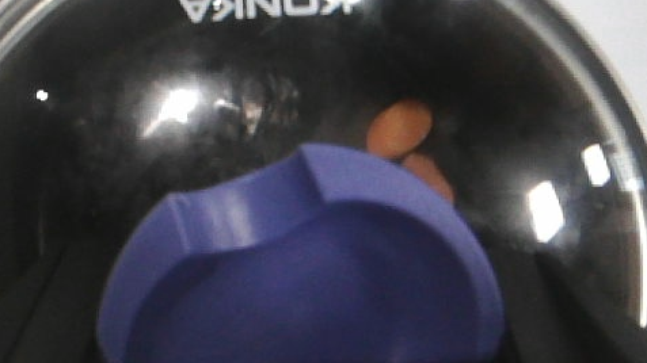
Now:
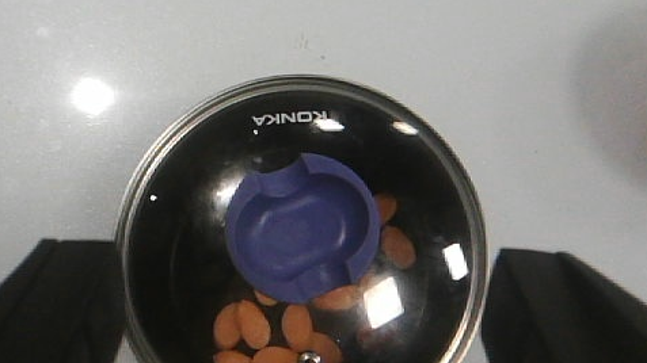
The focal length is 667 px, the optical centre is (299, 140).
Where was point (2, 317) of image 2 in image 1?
on the gripper
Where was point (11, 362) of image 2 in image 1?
on the gripper
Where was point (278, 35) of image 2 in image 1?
out of view
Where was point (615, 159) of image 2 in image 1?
out of view
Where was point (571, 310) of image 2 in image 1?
on the gripper
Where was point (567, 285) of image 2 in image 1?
on the gripper
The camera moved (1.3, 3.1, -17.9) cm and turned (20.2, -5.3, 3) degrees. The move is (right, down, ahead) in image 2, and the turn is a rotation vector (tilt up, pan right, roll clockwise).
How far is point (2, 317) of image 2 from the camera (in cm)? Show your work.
In image 1: it moves with the camera, so can't triangulate
Estimated depth ≈ 8.9 cm
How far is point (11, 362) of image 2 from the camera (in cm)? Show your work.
In image 1: it moves with the camera, so can't triangulate
Estimated depth ≈ 8.1 cm
